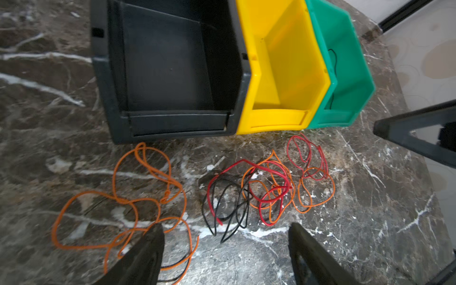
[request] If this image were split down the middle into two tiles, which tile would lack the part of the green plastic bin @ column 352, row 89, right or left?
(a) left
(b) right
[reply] (a) left
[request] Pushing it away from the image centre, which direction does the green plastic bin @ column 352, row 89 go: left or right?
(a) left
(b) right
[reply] (b) right
